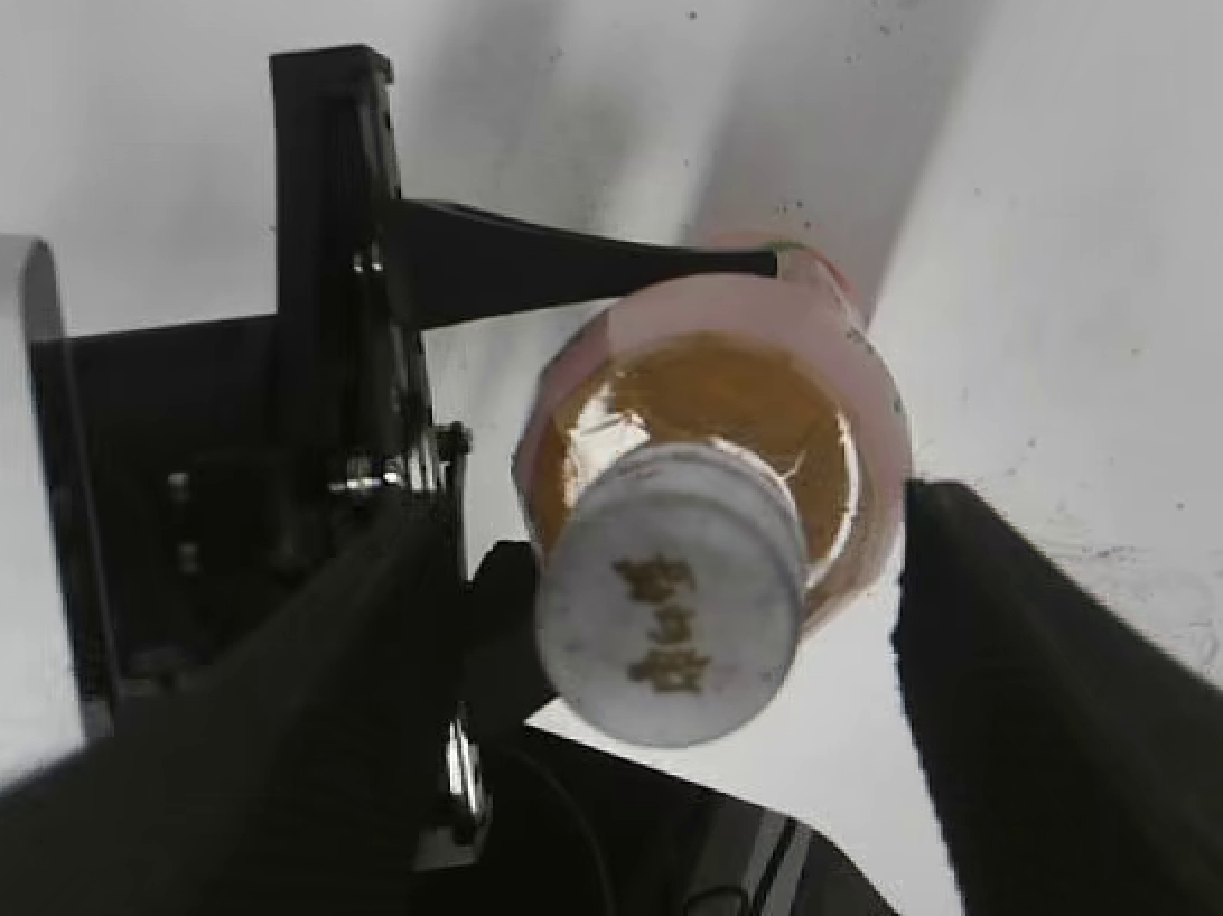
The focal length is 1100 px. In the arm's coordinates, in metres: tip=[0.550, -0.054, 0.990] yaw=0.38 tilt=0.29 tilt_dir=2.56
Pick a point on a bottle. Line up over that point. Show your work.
Bottle: pixel (646, 480)
Where the gripper would land: (683, 566)
Offset right in the picture ≈ -0.004 m
Offset up in the picture ≈ 0.009 m
Picture right, in the arm's axes = (cos(yaw), sin(yaw)) = (cos(0.38), sin(0.38)) = (0.929, 0.371)
Picture up, in the arm's axes = (-sin(yaw), cos(yaw)) = (-0.371, 0.929)
Move = offset right × picture right + offset up × picture up = -0.004 × (0.929, 0.371) + 0.009 × (-0.371, 0.929) = (-0.007, 0.007) m
Target = tip + move = (0.550, -0.054) + (-0.007, 0.007) = (0.543, -0.047) m
Distance to move = √((-0.007)² + 0.007²) = 0.010 m
Already lined up (within 0.02 m)? 0.010 < 0.02, so yes
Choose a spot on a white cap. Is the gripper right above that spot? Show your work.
White cap: pixel (675, 578)
Where the gripper would land: (683, 566)
Offset right in the picture ≈ 0.000 m
Offset up in the picture ≈ 0.000 m
Picture right, in the arm's axes = (cos(yaw), sin(yaw)) = (cos(0.38), sin(0.38)) = (0.929, 0.371)
Picture up, in the arm's axes = (-sin(yaw), cos(yaw)) = (-0.371, 0.929)
Move = offset right × picture right + offset up × picture up = 0.000 × (0.929, 0.371) + 0.000 × (-0.371, 0.929) = (0.000, 0.000) m
Target = tip + move = (0.550, -0.054) + (0.000, 0.000) = (0.550, -0.054) m
Distance to move = √(0.000² + 0.000²) = 0.000 m
Lined up (within 0.02 m)? 0.000 < 0.02, so yes
